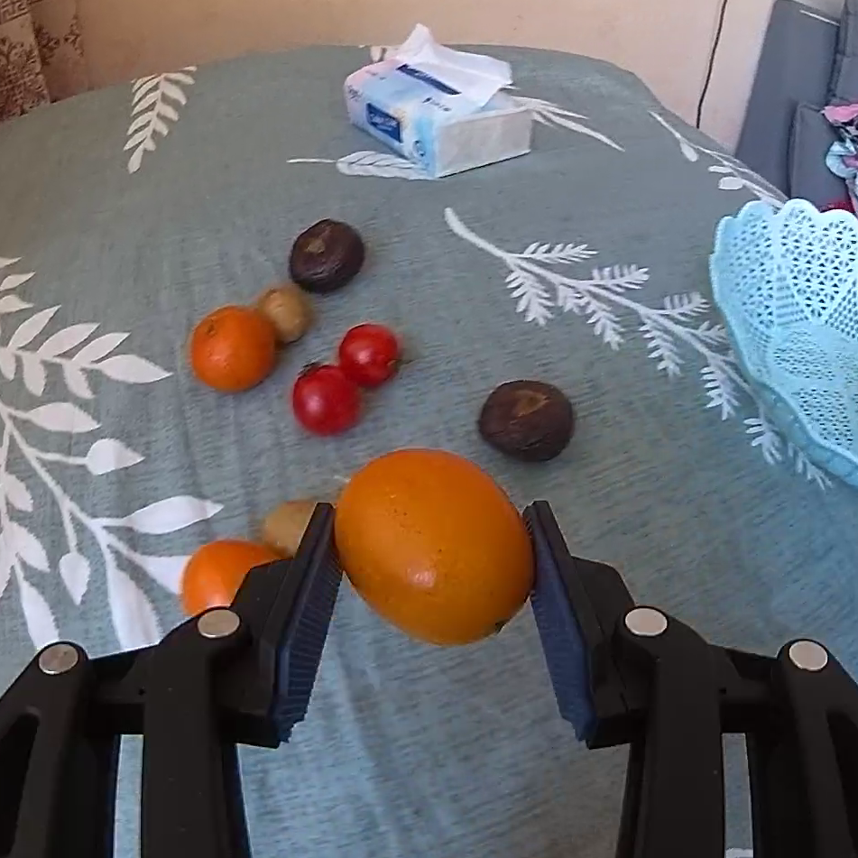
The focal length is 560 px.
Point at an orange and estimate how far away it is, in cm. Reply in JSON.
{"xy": [435, 547], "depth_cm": 10.0}
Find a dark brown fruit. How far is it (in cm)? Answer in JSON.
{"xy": [525, 420], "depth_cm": 21.6}
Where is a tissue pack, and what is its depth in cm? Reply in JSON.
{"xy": [439, 127], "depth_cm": 34.1}
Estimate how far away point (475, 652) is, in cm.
17.4
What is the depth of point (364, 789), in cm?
13.7
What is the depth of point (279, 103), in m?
0.43
